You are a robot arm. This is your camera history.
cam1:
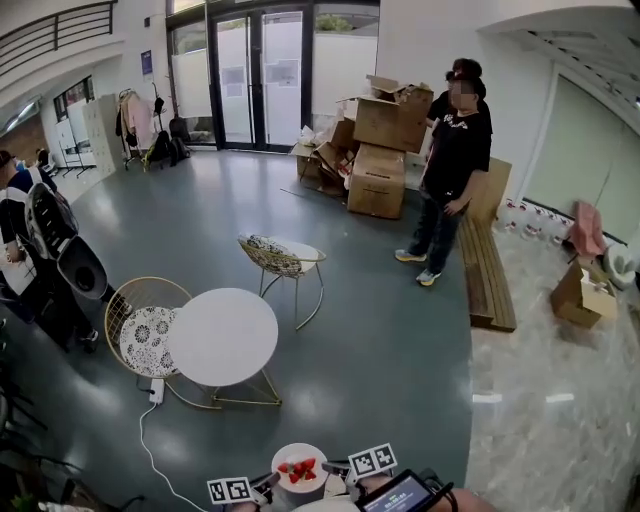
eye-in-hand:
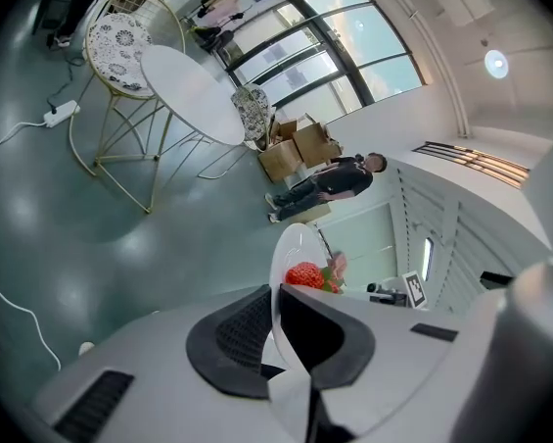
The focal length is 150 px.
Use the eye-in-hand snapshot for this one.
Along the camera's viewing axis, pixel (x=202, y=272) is 0.9 m out.
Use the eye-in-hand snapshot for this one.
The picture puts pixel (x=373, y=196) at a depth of 3.5 m.
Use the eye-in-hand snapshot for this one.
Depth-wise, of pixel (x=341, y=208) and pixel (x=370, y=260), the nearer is pixel (x=341, y=208).
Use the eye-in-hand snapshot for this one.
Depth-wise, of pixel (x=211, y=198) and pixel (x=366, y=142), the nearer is pixel (x=211, y=198).
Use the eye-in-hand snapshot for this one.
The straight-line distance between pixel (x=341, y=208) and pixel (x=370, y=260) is 2.3 m.
